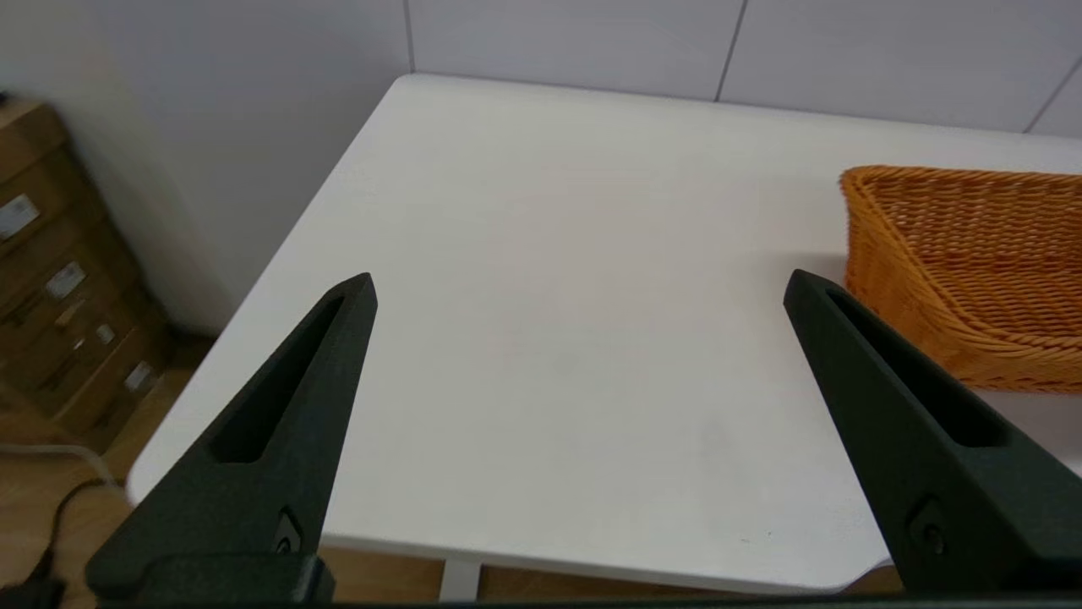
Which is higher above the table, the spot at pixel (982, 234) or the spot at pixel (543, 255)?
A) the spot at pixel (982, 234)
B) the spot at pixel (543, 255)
A

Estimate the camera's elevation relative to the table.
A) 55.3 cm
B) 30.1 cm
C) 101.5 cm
B

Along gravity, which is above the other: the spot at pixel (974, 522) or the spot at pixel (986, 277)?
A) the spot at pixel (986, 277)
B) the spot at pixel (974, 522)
B

